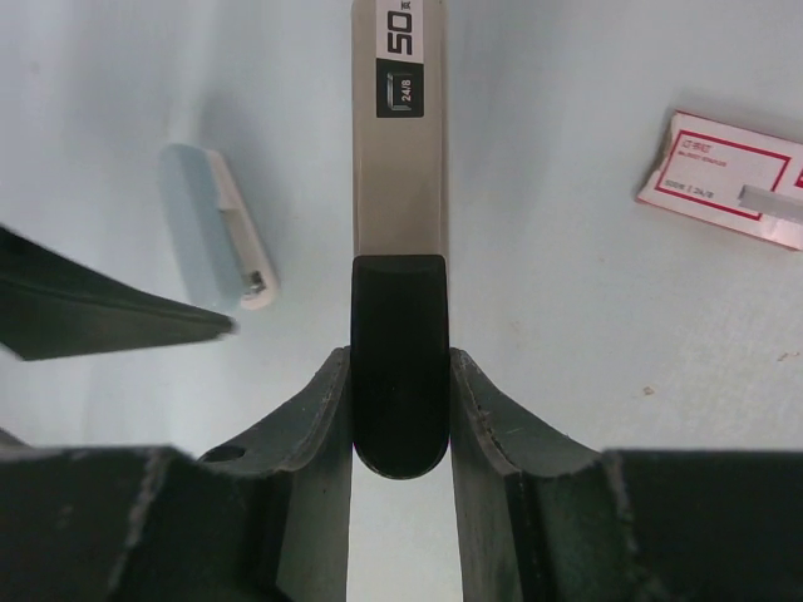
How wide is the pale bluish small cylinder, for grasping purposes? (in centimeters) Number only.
4.9
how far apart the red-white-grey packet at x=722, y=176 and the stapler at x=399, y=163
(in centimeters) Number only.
15.2
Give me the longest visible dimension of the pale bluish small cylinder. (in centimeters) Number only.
10.4
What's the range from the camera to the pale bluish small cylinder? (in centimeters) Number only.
27.7
